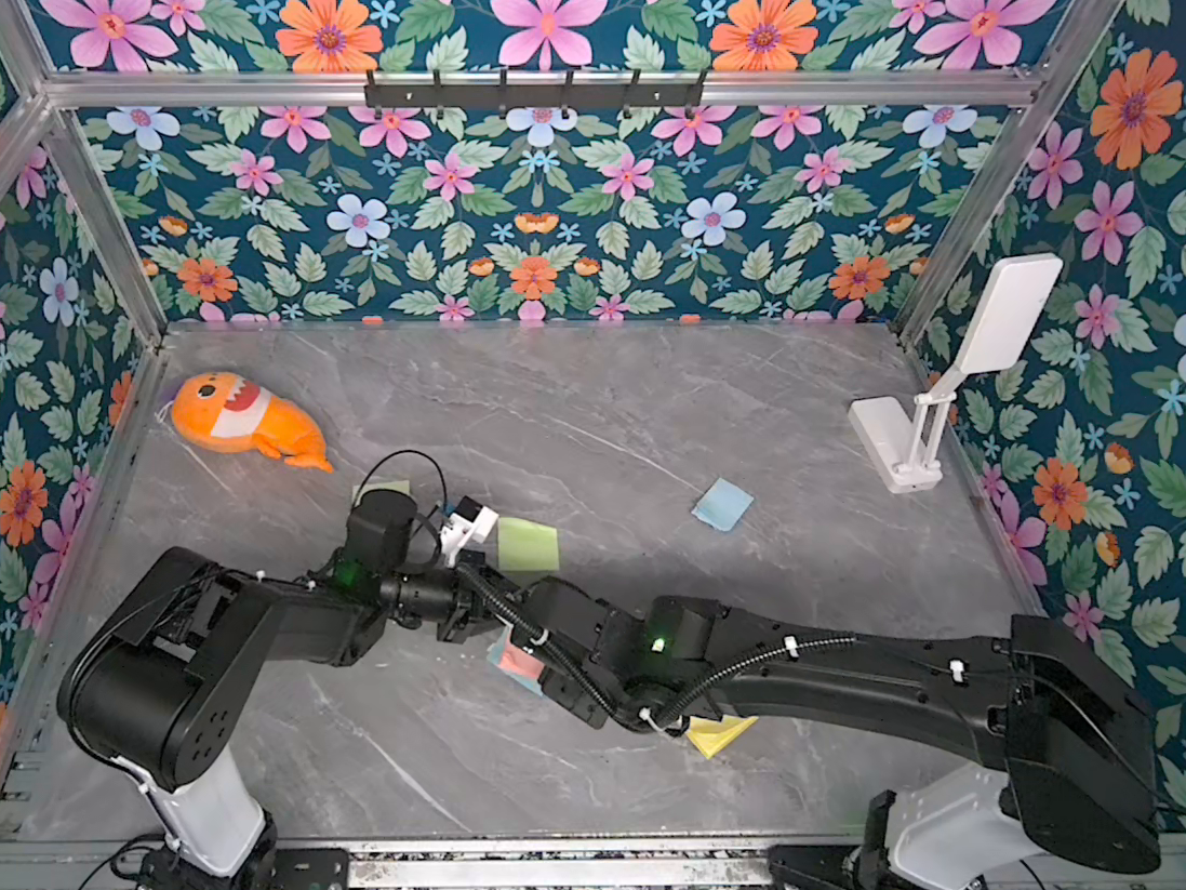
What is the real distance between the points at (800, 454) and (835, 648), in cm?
61.9
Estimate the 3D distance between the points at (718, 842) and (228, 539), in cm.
64.9
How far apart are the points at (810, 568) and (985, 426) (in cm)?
36.0
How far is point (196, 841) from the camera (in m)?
0.587
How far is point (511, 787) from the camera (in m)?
0.817
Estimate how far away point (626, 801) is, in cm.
80.6
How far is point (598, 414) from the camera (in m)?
1.126
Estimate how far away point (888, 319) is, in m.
1.258
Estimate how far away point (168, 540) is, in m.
0.999
